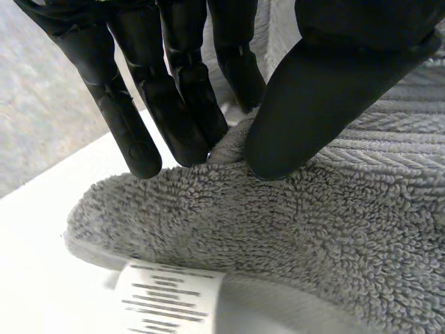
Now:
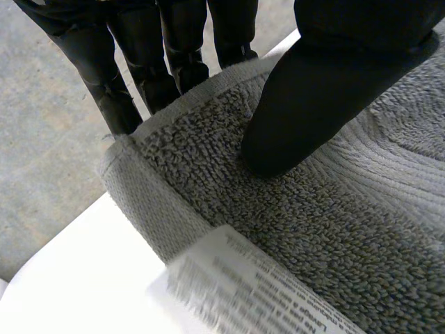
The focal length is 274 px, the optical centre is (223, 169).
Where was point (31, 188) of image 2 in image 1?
out of view
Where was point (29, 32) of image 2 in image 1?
out of view
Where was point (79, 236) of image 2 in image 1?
out of view
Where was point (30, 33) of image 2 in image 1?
out of view
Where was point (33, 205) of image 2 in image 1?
out of view
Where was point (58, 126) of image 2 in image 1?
out of view
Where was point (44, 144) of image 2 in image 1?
out of view
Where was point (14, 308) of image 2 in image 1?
out of view
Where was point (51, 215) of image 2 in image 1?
out of view
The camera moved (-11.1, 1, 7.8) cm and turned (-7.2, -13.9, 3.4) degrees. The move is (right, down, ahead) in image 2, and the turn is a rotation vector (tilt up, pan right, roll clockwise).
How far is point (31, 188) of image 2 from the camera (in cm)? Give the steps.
Same point in image 1: out of view, so can't triangulate
Depth by eye ≈ 47.1 cm
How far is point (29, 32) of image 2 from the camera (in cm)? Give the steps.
Same point in image 1: out of view, so can't triangulate
Depth by eye ≈ 42.3 cm
